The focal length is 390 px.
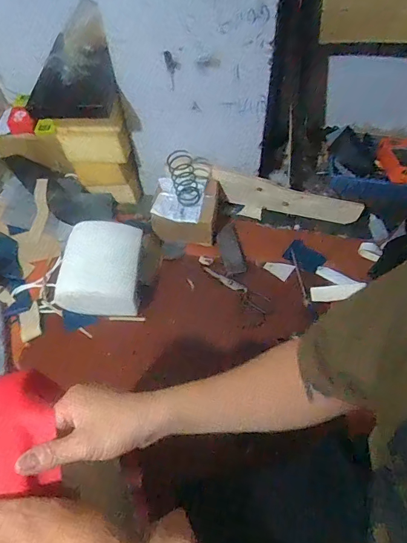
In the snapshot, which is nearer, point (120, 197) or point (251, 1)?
point (251, 1)

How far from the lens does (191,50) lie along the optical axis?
2.518ft

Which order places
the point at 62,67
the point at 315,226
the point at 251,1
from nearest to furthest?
the point at 251,1
the point at 62,67
the point at 315,226

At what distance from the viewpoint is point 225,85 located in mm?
816

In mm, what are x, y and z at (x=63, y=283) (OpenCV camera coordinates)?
(-300, 26, 839)

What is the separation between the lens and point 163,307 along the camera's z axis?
93.7cm

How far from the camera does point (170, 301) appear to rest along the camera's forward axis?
0.944 meters

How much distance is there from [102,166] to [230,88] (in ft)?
1.204

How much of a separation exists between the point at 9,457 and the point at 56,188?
83.5 centimetres

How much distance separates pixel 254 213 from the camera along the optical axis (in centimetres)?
105.5

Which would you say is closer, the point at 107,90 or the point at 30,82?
the point at 107,90

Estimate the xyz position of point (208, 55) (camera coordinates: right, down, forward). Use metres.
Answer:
(0.009, -0.422, 0.771)

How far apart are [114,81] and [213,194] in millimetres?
342

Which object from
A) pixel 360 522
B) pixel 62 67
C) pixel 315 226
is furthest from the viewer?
pixel 315 226

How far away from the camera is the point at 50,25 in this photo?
938mm

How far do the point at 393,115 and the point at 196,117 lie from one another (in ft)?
1.925

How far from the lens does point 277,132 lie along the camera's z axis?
1136mm

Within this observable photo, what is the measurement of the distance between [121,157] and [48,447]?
0.743 m

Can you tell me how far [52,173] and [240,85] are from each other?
1.970ft

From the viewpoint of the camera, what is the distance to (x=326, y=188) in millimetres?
1085

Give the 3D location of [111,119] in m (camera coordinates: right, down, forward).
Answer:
(-0.210, -0.347, 0.899)

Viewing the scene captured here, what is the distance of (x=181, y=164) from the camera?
90.8 cm

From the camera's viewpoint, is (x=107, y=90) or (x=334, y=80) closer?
(x=107, y=90)
